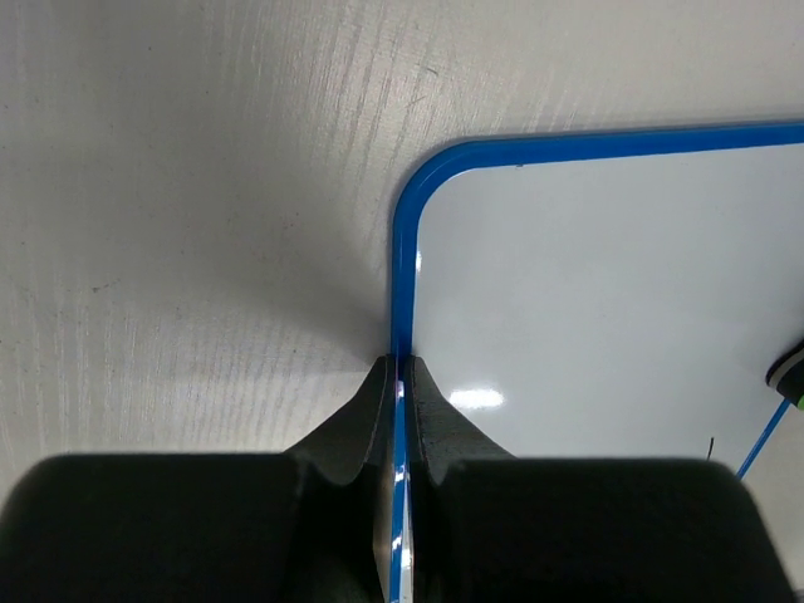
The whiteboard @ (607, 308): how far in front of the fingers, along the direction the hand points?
roughly 0.02 meters
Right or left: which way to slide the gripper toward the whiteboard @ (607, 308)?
right
